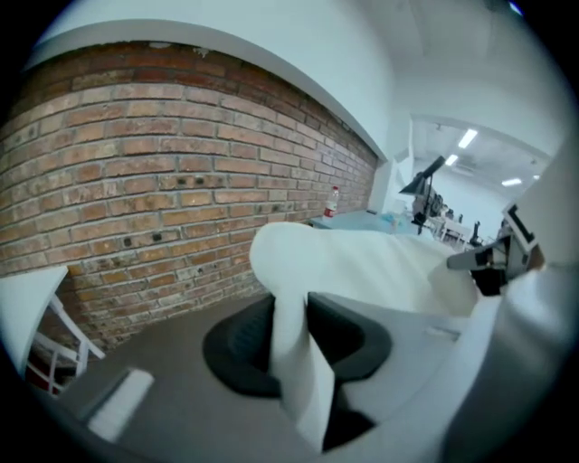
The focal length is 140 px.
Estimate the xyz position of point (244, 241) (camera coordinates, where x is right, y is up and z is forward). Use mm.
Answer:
(-213, -69, 602)

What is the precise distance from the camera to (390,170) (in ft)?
4.652

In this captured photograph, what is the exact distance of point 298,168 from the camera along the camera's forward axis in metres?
0.670

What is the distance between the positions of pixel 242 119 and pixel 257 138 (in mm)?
91

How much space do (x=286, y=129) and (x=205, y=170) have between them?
1.287 ft

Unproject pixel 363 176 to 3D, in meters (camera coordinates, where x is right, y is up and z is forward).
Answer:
(0.747, 0.522, 1.285)

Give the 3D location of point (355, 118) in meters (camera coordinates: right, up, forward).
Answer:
(0.376, 0.645, 0.640)

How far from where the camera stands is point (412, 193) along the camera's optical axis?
549 millimetres

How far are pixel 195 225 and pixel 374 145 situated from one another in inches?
56.46

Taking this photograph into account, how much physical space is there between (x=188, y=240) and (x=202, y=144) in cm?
33.6

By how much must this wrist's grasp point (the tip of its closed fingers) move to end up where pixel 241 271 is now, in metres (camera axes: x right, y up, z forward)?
(-0.259, -0.172, 0.531)

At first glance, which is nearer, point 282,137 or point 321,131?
point 282,137

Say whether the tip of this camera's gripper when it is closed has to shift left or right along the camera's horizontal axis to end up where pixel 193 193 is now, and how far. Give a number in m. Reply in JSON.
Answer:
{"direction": "left", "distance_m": 0.337}

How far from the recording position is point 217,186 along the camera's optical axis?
0.445 meters

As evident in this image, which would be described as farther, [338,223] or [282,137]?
[338,223]

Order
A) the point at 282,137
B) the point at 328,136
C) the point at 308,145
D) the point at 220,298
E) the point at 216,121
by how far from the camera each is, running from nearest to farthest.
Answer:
the point at 216,121 < the point at 282,137 < the point at 220,298 < the point at 308,145 < the point at 328,136

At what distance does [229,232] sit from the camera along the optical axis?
21.11 inches

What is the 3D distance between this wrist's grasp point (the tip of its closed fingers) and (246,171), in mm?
507

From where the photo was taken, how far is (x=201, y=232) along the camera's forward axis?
455mm

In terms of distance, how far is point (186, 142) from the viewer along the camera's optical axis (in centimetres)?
32.3

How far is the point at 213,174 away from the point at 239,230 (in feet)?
0.821

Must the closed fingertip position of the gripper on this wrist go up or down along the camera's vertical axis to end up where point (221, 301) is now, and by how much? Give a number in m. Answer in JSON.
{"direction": "down", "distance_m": 0.334}

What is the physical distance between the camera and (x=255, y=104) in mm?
411

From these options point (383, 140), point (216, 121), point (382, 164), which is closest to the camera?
point (216, 121)

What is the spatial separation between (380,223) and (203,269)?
1236mm

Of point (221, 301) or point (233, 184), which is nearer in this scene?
point (233, 184)

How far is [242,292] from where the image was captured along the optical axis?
2.269 ft
